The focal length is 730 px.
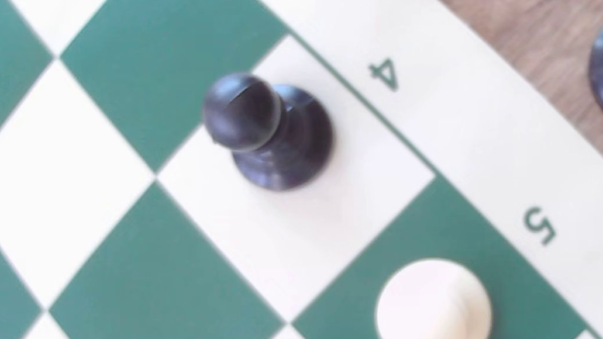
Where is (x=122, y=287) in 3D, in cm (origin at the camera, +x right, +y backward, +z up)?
(-3.5, -13.2, -2.2)

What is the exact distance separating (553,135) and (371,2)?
40mm

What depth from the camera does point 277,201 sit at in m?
0.127

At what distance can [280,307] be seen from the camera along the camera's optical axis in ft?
0.408

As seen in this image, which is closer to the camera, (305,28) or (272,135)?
(272,135)

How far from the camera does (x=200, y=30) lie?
0.134m

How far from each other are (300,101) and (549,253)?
4.9 cm

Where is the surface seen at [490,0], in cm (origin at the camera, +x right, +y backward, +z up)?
(3.3, -12.3, 3.1)

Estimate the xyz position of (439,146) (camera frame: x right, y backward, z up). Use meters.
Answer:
(0.023, -0.121, 0.004)

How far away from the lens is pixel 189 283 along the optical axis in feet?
0.423

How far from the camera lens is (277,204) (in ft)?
0.416

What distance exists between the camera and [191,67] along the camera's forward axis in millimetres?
134

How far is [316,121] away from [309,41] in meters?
0.017

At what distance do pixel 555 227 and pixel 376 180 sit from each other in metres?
0.031

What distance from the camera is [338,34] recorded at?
0.420ft

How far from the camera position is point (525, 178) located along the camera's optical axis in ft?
0.385

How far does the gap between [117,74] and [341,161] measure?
0.049 m

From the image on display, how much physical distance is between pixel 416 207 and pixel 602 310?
0.119 feet

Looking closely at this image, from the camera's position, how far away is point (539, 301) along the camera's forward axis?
0.114 meters

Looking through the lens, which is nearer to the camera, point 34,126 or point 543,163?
point 543,163

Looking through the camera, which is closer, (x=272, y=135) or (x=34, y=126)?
(x=272, y=135)
